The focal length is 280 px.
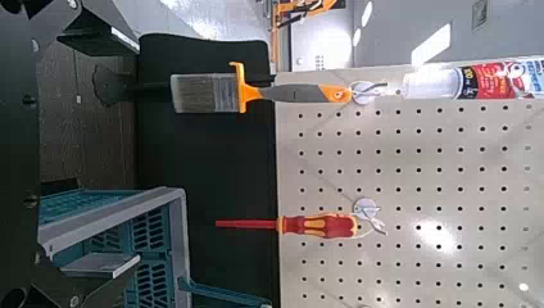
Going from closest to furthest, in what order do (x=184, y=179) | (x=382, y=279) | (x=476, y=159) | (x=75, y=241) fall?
(x=75, y=241), (x=476, y=159), (x=382, y=279), (x=184, y=179)

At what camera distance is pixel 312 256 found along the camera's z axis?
1.460ft

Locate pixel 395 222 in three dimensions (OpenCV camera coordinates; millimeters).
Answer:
(186, 100, 423)

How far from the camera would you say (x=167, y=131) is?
0.481 m

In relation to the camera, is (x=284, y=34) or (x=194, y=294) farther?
(x=284, y=34)

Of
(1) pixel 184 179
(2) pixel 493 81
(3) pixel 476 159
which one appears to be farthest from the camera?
(1) pixel 184 179

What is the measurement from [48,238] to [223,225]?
0.228m

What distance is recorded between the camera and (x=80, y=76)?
380 millimetres

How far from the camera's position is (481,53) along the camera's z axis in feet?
5.886

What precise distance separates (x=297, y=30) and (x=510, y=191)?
14.724ft

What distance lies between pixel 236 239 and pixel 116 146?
25.0 cm

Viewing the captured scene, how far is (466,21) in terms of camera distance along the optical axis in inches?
76.60

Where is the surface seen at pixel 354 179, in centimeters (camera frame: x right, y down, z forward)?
(12.4, 3.3, 42.7)

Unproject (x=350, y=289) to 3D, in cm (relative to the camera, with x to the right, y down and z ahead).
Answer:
(12.2, 21.0, 44.0)

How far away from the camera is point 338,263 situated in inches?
17.33

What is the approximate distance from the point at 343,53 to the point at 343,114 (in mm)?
4260

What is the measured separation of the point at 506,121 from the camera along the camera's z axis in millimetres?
391

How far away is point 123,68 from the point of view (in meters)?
0.474

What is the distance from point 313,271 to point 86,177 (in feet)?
1.201

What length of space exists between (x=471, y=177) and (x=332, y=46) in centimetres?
430.8

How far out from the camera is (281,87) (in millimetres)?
351

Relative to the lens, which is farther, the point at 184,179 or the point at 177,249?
the point at 184,179

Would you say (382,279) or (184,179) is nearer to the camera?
(382,279)
